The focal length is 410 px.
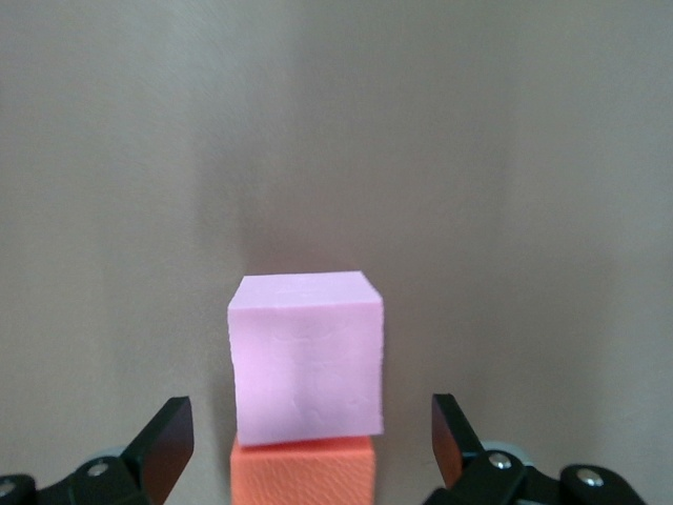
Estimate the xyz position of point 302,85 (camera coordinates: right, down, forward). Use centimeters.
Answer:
(-1.8, -8.4, 20.2)

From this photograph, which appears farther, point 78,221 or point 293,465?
point 78,221

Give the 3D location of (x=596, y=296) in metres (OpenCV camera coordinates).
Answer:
(0.152, 0.025, 0.239)

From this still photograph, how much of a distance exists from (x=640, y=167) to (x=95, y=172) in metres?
0.292

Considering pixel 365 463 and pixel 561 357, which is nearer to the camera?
pixel 365 463

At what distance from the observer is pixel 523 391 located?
0.244 meters

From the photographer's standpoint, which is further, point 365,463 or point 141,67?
point 141,67

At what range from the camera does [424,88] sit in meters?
0.208

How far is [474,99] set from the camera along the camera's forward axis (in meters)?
0.212

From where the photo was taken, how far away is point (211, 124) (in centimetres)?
20.1

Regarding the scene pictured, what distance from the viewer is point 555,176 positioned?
22.3 cm

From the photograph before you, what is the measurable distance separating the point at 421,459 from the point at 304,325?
0.139m

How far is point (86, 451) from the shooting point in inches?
8.67

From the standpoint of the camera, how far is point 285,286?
0.621ft

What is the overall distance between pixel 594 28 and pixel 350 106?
13.6 cm

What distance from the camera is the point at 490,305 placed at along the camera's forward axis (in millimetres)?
233

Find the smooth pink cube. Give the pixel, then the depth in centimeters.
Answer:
[306, 357], 16.0 centimeters

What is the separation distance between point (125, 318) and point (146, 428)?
103 mm
